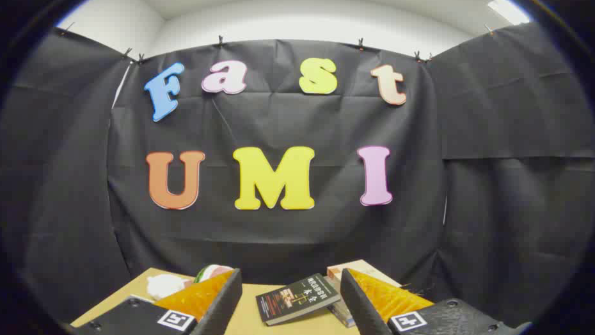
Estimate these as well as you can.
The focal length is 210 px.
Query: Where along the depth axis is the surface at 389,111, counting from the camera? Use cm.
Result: About 99.6 centimetres
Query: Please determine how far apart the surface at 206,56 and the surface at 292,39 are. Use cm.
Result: About 52.5 centimetres
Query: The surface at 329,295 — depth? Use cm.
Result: About 49.1 centimetres
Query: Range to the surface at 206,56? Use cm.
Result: About 96.0 centimetres
